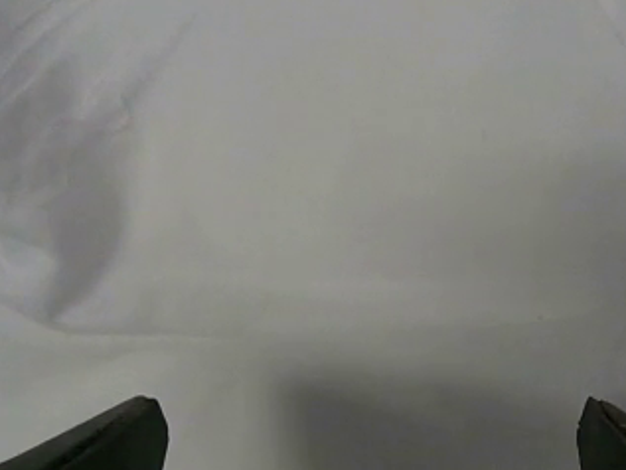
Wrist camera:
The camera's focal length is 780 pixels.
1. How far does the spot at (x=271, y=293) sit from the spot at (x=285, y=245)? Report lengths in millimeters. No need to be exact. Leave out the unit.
13
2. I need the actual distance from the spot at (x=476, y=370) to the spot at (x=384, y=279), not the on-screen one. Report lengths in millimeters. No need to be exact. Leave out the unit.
30
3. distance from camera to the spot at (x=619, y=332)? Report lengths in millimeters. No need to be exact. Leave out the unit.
162
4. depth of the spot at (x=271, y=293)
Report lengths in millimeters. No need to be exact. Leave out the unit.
194
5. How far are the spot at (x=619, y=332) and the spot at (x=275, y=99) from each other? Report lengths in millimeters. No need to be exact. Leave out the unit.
95
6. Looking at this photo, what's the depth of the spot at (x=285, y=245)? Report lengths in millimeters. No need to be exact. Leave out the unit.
191
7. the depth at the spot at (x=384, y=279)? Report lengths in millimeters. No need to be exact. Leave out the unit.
182
